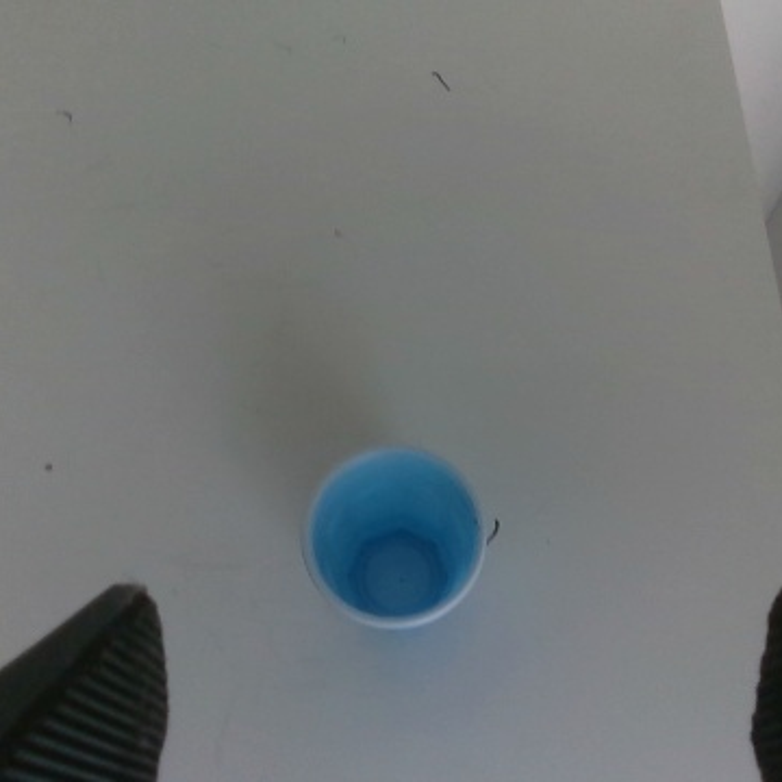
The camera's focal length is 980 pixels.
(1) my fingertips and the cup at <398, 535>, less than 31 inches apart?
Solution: Yes
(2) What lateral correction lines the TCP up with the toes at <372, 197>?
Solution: The camera can't see the toes from here.
